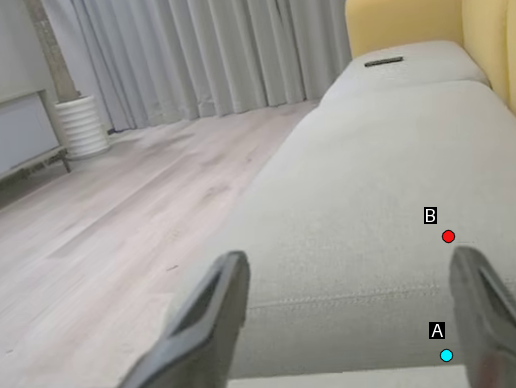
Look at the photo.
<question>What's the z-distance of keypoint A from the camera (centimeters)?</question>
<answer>approx. 48.5 centimeters</answer>
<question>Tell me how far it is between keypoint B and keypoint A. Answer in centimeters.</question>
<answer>approx. 13.6 centimeters</answer>
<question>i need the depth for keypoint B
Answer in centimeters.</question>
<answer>approx. 54.4 centimeters</answer>
